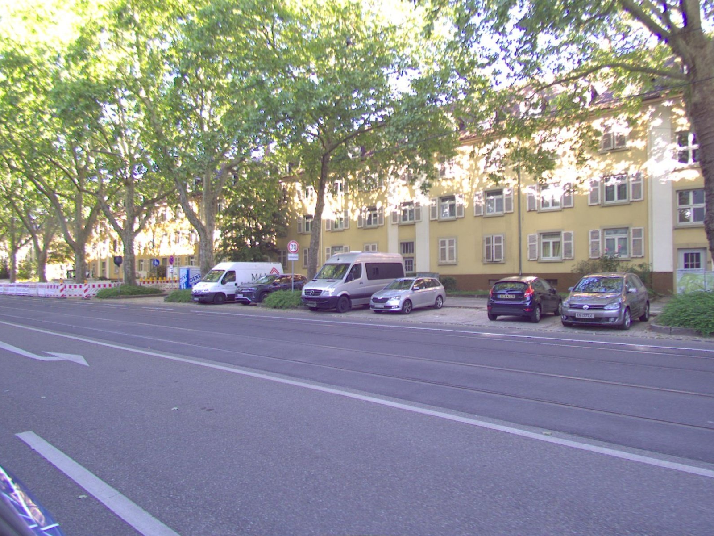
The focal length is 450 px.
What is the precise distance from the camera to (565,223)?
25649 millimetres

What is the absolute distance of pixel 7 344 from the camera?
1031 cm

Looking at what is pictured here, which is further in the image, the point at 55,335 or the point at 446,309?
the point at 446,309

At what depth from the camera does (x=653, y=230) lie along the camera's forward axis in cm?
2278

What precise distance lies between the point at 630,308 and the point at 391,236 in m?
21.8

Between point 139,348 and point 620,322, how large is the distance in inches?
475

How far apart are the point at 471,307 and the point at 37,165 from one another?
28.6 metres

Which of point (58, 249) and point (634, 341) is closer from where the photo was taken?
point (634, 341)

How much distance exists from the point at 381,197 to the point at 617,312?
23689 mm

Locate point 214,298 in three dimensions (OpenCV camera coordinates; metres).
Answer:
(-7.84, 1.64, 24.74)

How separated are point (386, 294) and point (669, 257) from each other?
50.2ft

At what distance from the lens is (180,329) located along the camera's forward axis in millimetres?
12604

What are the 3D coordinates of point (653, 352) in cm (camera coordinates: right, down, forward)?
(538, 149, 796)

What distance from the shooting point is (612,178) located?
24458 millimetres

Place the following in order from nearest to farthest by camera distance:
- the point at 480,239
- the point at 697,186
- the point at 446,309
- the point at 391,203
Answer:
the point at 446,309 → the point at 697,186 → the point at 480,239 → the point at 391,203

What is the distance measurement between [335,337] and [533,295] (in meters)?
7.28

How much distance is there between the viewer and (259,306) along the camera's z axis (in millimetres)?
22122

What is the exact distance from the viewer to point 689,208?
21.9m

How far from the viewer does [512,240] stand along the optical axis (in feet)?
90.7

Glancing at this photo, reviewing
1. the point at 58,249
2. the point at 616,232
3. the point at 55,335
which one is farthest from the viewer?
the point at 58,249

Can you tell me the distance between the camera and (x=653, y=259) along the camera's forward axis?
22.8 m

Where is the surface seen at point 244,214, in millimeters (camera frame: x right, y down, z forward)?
(-9461, -4387, 37710)

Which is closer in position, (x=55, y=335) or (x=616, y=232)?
(x=55, y=335)
